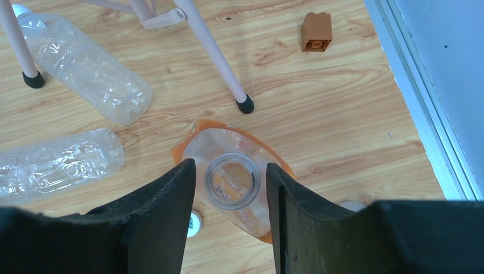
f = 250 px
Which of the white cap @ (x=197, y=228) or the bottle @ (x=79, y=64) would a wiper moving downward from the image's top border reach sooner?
the bottle
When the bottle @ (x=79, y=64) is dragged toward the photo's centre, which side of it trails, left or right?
left
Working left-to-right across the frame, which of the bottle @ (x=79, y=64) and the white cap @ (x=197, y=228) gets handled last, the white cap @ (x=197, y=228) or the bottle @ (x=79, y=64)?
the white cap
